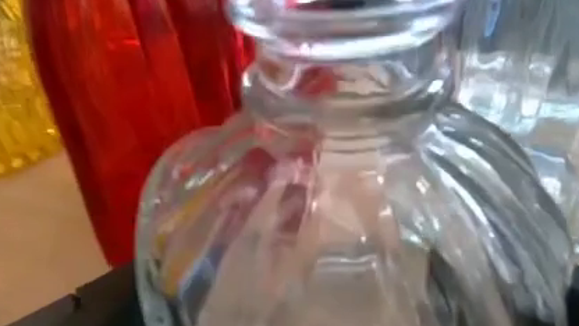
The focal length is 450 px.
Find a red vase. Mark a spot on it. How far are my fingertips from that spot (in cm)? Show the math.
Where the fingertips would meet: at (340, 254), depth ≈ 10.9 cm
Red vase: at (128, 28), depth ≈ 10.3 cm
Forward = object depth - fingertip depth = 10.3 - 10.9 = -0.6 cm
Right of the fingertips ≈ -4.9 cm
Down from the fingertips ≈ -5.2 cm
Total distance = √(forward² + right² + down²) = √((-0.6)² + (-4.9)² + (-5.2)²) = 7.2 cm
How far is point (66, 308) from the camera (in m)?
0.069
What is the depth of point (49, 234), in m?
0.146
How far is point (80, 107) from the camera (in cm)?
10.6
